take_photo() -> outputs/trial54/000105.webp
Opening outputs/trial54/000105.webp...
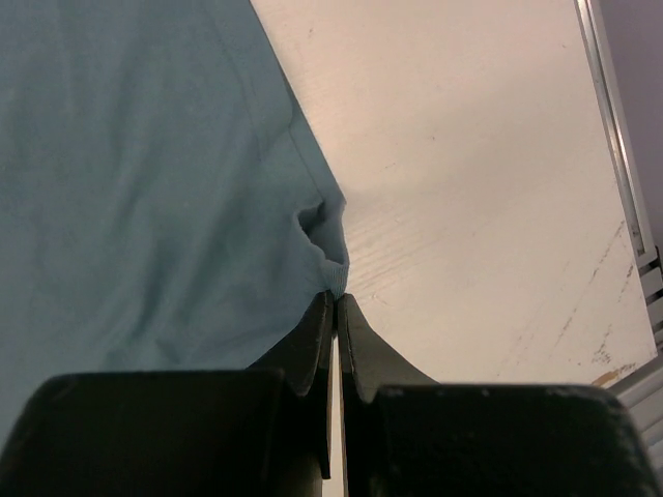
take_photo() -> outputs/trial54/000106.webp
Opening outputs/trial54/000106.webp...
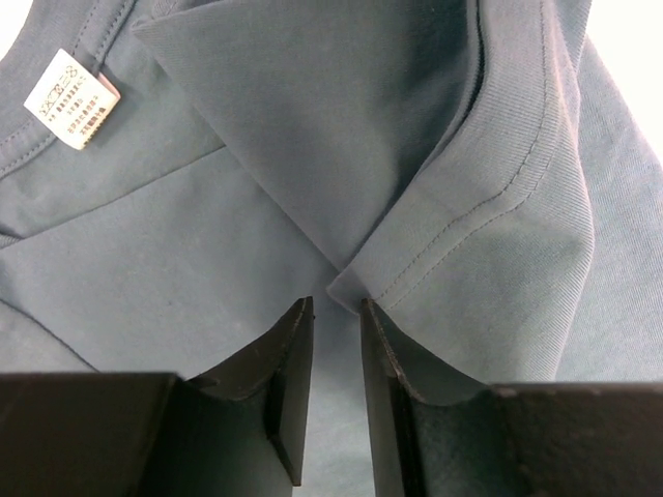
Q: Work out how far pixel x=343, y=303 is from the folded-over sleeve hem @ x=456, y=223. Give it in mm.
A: 51
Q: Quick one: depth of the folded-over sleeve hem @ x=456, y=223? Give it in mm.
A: 138
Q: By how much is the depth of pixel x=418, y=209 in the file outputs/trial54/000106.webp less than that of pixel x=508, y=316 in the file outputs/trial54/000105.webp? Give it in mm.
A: 158
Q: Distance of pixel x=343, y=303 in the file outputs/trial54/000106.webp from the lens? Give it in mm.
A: 155
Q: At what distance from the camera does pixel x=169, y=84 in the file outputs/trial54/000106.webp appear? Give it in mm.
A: 136
